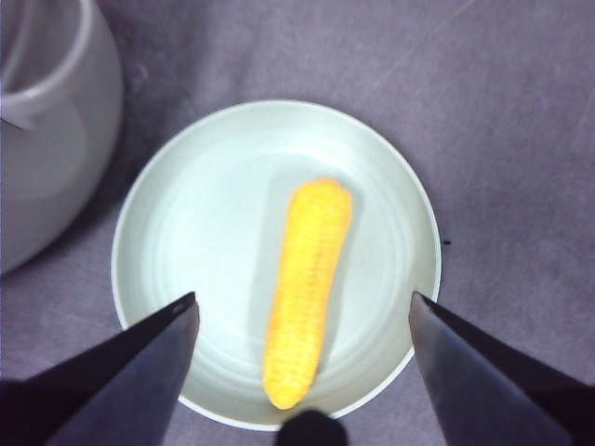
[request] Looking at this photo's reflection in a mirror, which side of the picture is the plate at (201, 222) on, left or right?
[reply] right
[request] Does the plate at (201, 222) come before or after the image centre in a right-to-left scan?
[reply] after
